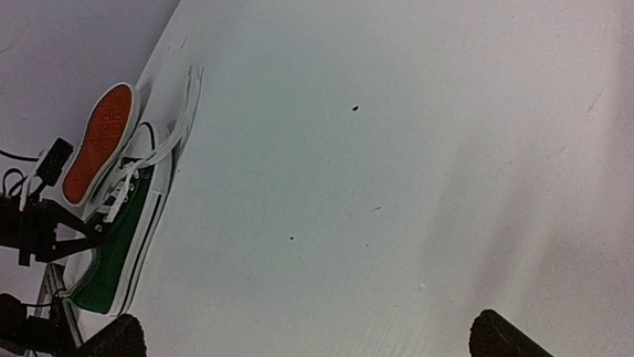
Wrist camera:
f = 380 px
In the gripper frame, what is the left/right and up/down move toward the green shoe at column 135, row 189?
left: 8.5 inches and down: 6.2 inches
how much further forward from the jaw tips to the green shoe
12.0 inches
